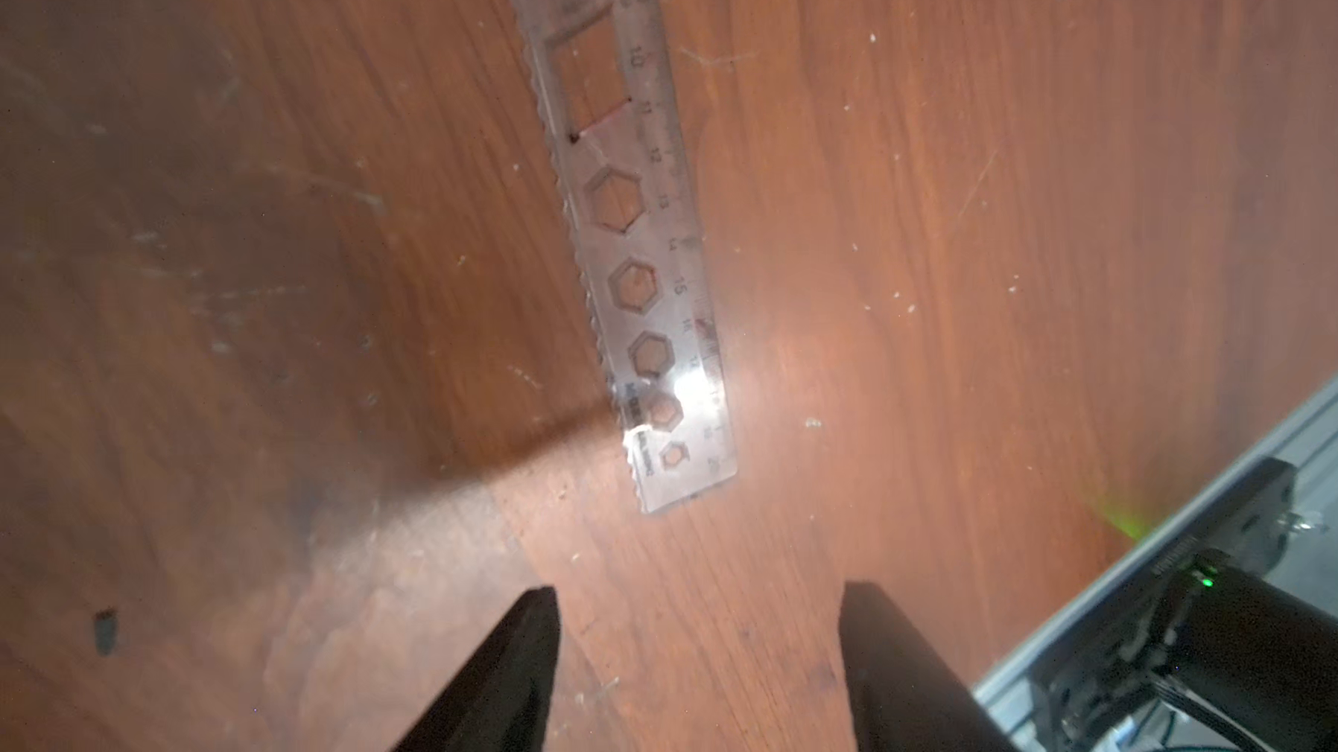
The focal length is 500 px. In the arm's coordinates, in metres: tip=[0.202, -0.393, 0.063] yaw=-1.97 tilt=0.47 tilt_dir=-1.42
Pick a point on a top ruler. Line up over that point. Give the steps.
Top ruler: at (618, 161)
Spot straight below the gripper: (636, 476)
Offset right in the picture ≈ -0.003 m
Offset up in the picture ≈ 0.078 m
Picture right, in the arm's axes = (cos(yaw), sin(yaw)) = (cos(-1.97), sin(-1.97)) = (-0.389, -0.921)
Picture up, in the arm's axes = (-sin(yaw), cos(yaw)) = (0.921, -0.389)
Move = offset right × picture right + offset up × picture up = -0.003 × (-0.389, -0.921) + 0.078 × (0.921, -0.389) = (0.073, -0.028) m
Goal = tip + move = (0.202, -0.393) + (0.073, -0.028) = (0.275, -0.421) m
Distance to move = √(0.073² + (-0.028)²) = 0.078 m
Lined up before moving (within 0.02 m)? 0.078 ≥ 0.02, so no
